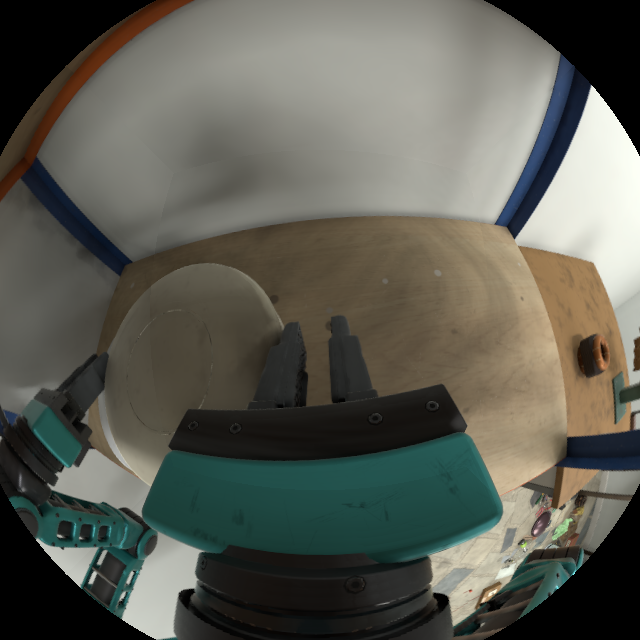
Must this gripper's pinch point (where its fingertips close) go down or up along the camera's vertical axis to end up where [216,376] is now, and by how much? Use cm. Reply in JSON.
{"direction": "down", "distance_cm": 2.8}

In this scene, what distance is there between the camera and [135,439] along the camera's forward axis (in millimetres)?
117

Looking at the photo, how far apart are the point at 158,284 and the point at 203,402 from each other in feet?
0.47

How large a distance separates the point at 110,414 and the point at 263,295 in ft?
0.66

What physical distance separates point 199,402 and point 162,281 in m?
0.14

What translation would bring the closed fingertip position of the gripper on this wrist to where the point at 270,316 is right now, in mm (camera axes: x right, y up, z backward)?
(-34, 14, 1)

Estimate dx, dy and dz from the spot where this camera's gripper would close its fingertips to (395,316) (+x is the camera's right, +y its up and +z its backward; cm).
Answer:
(9.3, 1.6, -10.0)

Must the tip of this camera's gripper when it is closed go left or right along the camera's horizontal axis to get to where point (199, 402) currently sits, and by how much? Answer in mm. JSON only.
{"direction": "left", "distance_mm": 83}

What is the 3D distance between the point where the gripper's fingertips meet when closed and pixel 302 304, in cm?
12.6

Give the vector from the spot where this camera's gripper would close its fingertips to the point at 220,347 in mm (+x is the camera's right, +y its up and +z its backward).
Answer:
(-71, -9, 8)

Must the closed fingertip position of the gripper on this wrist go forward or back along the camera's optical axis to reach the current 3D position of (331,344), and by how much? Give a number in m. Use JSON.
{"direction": "back", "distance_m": 0.038}

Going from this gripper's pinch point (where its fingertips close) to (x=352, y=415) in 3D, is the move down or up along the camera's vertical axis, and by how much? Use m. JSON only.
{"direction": "down", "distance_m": 0.017}

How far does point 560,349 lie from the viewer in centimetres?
23.6

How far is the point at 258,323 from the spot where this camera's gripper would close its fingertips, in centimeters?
4.3

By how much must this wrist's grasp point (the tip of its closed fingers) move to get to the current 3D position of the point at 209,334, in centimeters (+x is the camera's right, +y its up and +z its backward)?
(-8.3, 0.0, 0.3)

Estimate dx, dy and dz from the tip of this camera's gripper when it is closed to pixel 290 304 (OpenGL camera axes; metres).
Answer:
(-0.037, 0.031, -0.123)

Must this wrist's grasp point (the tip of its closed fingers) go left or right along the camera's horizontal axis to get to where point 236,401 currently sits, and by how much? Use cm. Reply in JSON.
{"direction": "left", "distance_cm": 5.3}

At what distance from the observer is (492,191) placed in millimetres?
241

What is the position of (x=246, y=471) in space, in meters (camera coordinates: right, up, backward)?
(-0.019, -0.039, -0.045)

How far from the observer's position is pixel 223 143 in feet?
0.65
